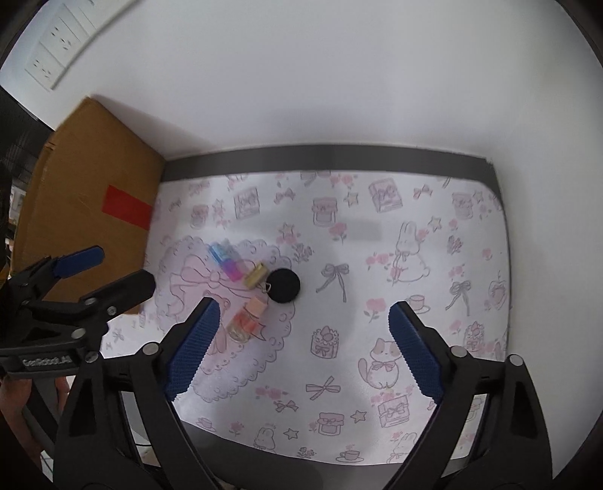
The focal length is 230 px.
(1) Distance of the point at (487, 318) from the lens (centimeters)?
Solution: Approx. 21.3 cm
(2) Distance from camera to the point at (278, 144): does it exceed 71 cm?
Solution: No
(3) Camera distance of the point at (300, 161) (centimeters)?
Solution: Approx. 32.0 cm
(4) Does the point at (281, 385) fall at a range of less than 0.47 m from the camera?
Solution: Yes
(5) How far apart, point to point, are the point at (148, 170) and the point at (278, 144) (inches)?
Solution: Approx. 9.4 in
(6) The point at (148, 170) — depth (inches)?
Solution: Approx. 13.2 in
